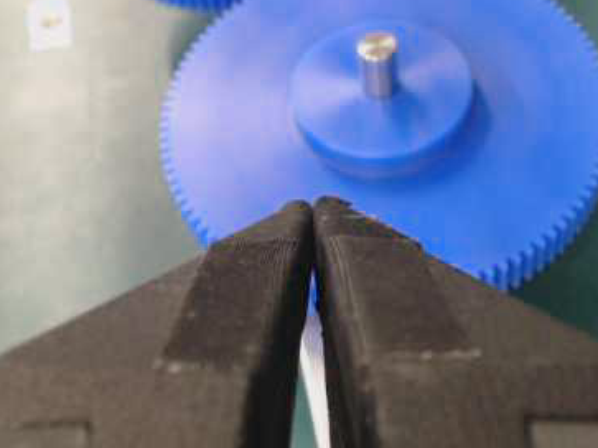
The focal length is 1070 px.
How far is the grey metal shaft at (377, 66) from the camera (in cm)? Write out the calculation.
Real span: about 2.1 cm
Opposite edges: (377, 32), (377, 98)
Span in pixels = 98 - 32 = 66 px
Depth = focal length * real span / span in pixels = 1070 * 2.1 / 66 = 34.0 cm
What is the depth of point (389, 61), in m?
0.327
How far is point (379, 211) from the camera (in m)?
0.328
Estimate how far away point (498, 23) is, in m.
0.365
